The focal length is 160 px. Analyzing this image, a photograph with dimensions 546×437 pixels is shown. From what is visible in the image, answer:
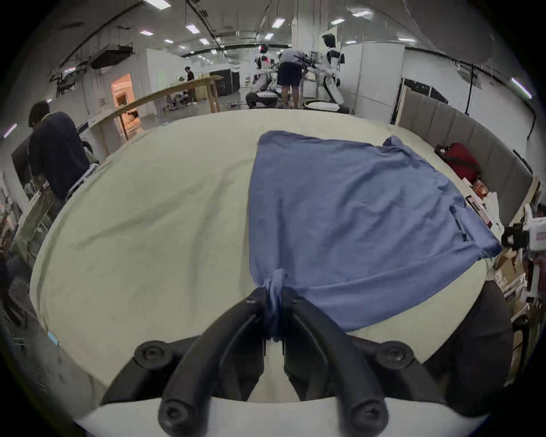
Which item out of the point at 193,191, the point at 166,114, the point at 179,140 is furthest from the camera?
the point at 166,114

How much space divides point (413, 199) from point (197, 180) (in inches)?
16.52

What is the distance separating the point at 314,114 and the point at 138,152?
0.88 metres

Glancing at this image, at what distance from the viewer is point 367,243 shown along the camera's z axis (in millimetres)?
188

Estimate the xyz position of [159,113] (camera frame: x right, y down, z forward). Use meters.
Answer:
(-4.374, -4.063, 4.275)

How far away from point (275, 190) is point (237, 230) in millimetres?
92

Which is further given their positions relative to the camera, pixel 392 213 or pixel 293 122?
pixel 293 122

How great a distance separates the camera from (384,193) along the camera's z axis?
23.9 cm

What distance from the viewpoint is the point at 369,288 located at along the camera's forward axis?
137 mm

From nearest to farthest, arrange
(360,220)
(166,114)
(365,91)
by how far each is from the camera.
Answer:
(360,220) → (365,91) → (166,114)

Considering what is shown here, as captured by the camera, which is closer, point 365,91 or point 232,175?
point 232,175

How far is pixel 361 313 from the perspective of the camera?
12.4cm

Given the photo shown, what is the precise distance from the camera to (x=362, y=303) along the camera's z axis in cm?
12.9

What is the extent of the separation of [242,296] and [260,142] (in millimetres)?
364

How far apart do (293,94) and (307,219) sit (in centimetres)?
310.7

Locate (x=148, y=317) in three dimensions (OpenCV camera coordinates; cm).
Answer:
(-14.2, 11.1, 12.4)

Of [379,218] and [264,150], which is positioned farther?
[264,150]

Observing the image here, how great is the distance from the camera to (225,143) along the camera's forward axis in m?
0.42

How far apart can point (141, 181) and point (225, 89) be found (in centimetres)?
791.2

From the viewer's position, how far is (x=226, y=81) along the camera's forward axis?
5.22 m

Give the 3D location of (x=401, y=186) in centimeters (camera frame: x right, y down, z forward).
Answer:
(25.0, -6.3, 24.7)

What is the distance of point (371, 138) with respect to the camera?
51.8cm

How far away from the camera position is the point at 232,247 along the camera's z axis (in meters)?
0.19
